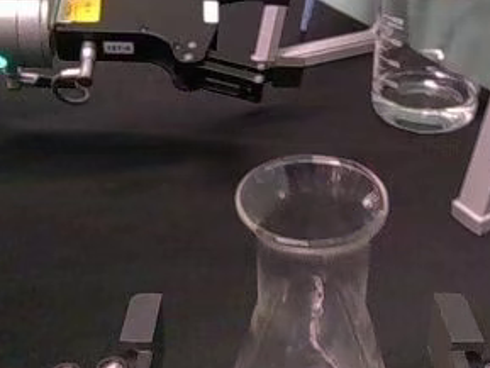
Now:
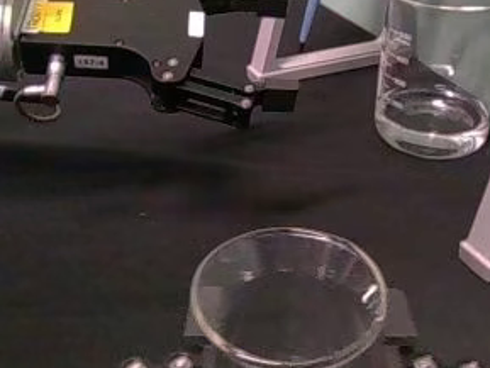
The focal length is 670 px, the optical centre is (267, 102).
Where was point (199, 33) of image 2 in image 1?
[214, 19]
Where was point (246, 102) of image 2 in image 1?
[259, 78]
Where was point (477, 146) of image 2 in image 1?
[466, 121]
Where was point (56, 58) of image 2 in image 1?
[88, 44]
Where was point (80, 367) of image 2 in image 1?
[120, 314]
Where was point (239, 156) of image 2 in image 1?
[249, 136]
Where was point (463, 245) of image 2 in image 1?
[455, 203]
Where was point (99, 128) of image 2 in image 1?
[117, 115]
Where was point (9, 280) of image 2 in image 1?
[49, 246]
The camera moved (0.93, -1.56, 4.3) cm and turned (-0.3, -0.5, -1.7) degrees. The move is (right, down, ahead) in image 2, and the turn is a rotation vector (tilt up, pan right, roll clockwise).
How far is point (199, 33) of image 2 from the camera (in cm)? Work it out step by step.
In image 1: (214, 19)
Lens distortion: small
With the camera's turn undone = (214, 19) rotated by (0.3, 0.5, 1.7) degrees = (222, 14)
Shift in x = 222 - 199 = 23 px
Pixels from centre = 222 - 267 = -45 px
Depth = (focal length · move right - pixels from centre · move ahead) / shift = (670 · 0.93 - (-45) · 4.3) / 23 = (623.1 - (-193.5)) / 23 = 816.6 / 23 = 35.5 cm
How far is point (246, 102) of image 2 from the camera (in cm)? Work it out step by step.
In image 1: (259, 78)
Lens distortion: small
With the camera's turn undone = (259, 78) rotated by (0.3, 0.5, 1.7) degrees = (266, 74)
Shift in y = 74 - 102 = -28 px
Pixels from centre = 74 - 102 = -28 px
Depth = (focal length · move down - pixels from centre · move ahead) / shift = (670 · (-1.56) - (-28) · 4.3) / (-28) = (-1045.2 - (-120.4)) / (-28) = -924.8 / (-28) = 33.0 cm
